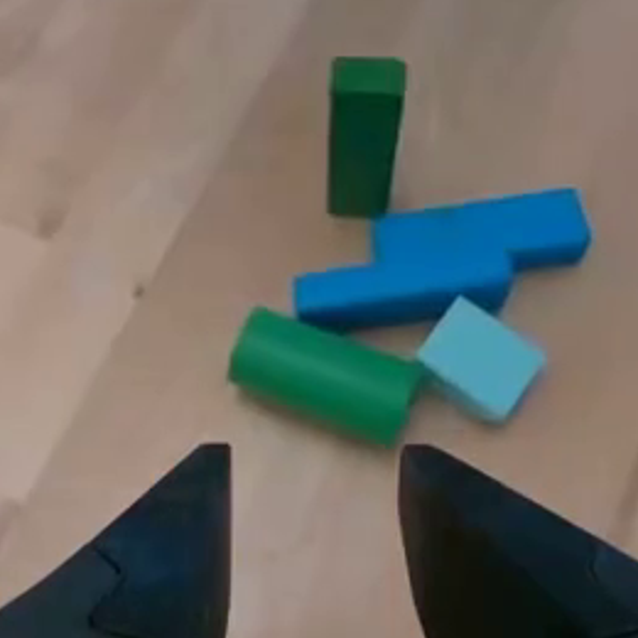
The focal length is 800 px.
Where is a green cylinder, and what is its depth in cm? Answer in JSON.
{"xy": [325, 371], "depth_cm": 26.6}
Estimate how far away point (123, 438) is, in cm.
29.2
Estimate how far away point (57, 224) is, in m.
0.33
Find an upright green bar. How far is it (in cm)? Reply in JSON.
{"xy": [366, 133], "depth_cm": 26.7}
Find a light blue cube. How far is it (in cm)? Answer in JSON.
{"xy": [482, 361], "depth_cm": 27.0}
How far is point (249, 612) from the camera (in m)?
0.26
